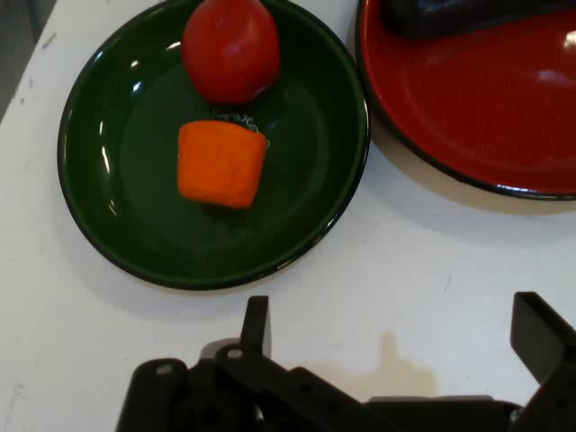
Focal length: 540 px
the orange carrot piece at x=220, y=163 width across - 54 millimetres
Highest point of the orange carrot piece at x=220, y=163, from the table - 64 millimetres
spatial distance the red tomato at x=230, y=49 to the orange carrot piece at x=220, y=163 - 80 millimetres
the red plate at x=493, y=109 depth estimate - 388 millimetres
